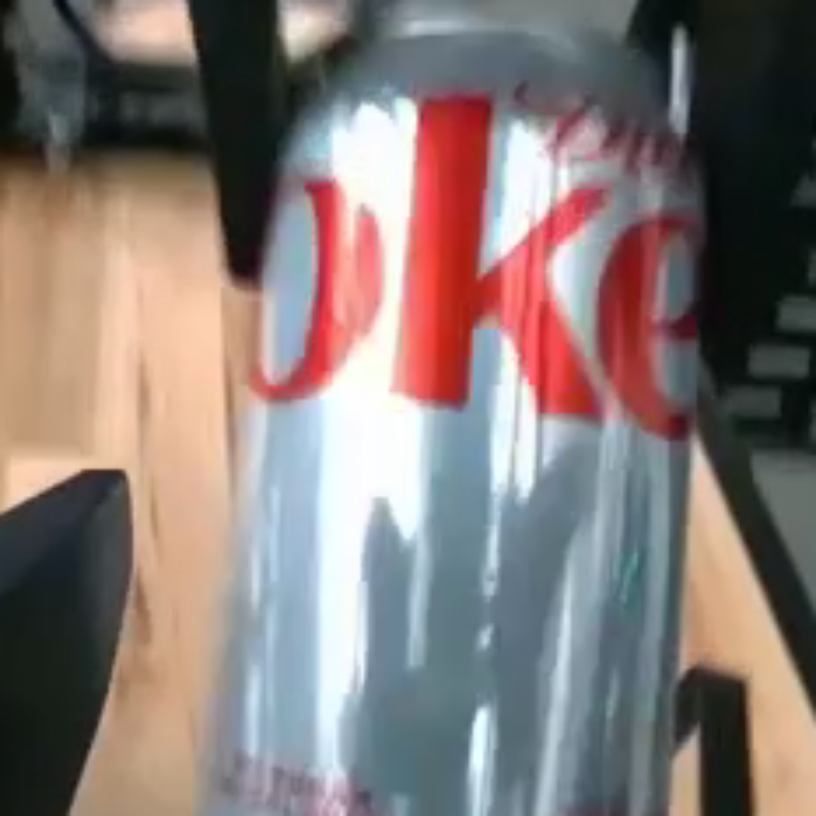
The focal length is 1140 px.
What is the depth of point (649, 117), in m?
0.150
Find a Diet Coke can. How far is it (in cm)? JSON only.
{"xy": [450, 649], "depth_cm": 13.5}
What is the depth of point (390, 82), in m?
0.150
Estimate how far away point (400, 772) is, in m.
0.134
